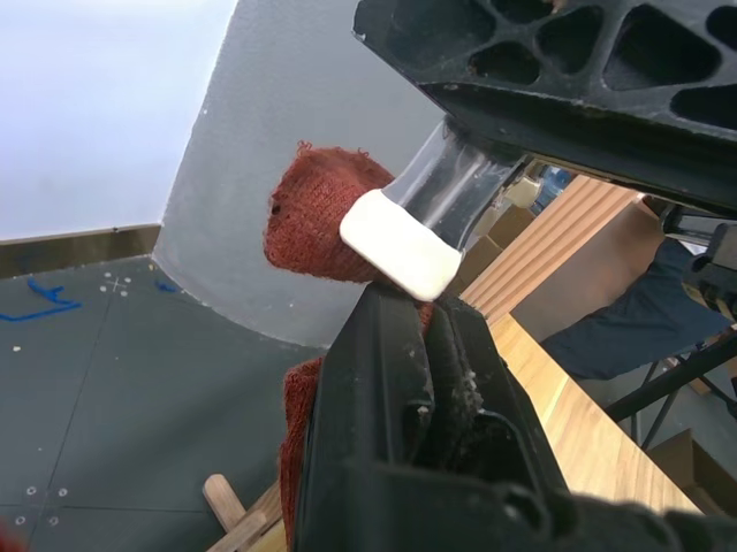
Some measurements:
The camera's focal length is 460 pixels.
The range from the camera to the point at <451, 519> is 50 mm.
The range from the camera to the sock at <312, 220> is 83 mm.
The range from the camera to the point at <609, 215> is 283 mm.
